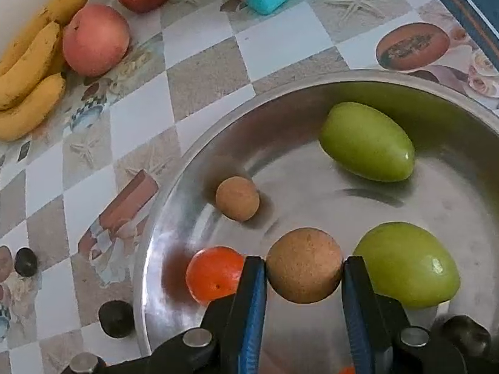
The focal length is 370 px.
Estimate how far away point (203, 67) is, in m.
0.29
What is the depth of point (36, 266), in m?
0.28
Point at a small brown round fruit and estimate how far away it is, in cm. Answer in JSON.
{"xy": [306, 257], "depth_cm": 11.4}
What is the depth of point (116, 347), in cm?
22.5
